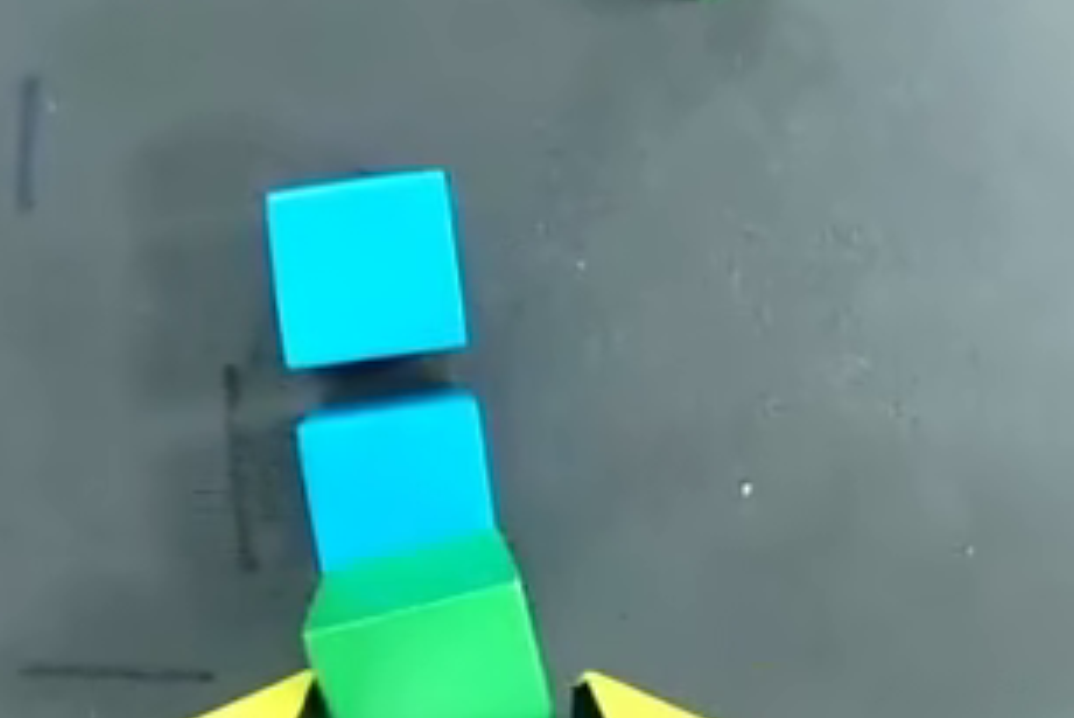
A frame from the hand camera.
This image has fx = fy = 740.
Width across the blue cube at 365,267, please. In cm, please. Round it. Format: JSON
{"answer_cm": 3}

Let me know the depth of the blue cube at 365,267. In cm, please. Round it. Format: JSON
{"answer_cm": 12}

